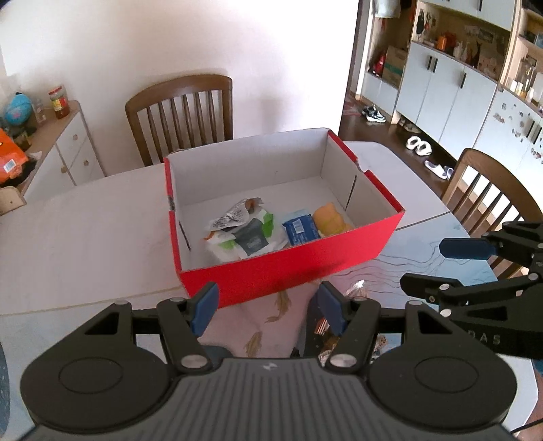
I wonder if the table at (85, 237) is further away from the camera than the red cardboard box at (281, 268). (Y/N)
Y.
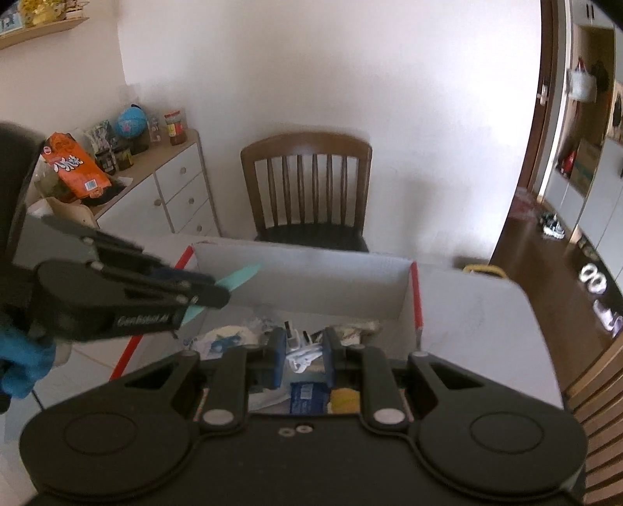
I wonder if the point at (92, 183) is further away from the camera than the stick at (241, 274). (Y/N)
Y.
